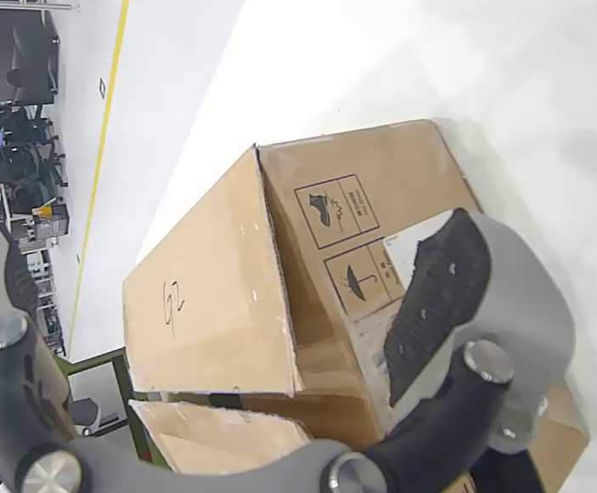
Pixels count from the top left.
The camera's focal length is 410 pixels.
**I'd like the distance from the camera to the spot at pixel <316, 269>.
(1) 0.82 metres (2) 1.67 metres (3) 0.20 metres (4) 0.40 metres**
(3) 0.20 metres

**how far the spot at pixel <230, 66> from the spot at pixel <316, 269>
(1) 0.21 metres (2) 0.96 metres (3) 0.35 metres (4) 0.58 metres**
(3) 0.35 metres

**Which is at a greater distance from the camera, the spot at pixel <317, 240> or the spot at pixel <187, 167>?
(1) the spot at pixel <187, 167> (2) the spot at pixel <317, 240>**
(1) the spot at pixel <187, 167>

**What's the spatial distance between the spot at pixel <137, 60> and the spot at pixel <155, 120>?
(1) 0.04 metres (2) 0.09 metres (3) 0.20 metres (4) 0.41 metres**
(4) 0.41 metres

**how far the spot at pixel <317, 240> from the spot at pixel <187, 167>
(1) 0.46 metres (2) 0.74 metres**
(1) 0.46 metres

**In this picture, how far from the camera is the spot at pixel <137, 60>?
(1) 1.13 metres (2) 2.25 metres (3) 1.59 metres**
(2) 2.25 metres

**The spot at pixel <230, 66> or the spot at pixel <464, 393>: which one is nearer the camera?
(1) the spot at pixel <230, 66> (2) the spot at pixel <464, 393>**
(2) the spot at pixel <464, 393>

